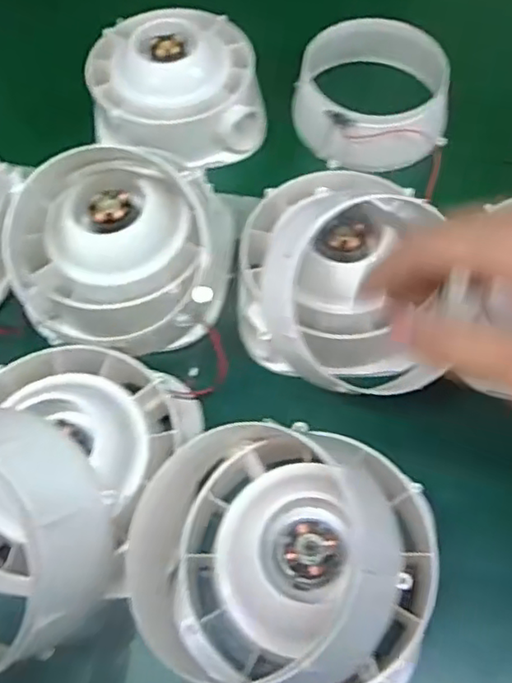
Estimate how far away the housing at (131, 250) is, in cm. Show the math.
Opposite edges: (1, 249), (235, 249)
Actual size ≈ 15.2 cm
Size in the image = 235 - 1 = 234 px
Focal length ≈ 640 px
Distance = focal length · actual size / size in the image = 640 · 15.2 / 234 = 41.6 cm
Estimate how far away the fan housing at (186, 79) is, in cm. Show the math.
Opposite edges: (87, 89), (260, 89)
Actual size ≈ 13.8 cm
Size in the image = 260 - 87 = 173 px
Distance = focal length · actual size / size in the image = 640 · 13.8 / 173 = 51.1 cm
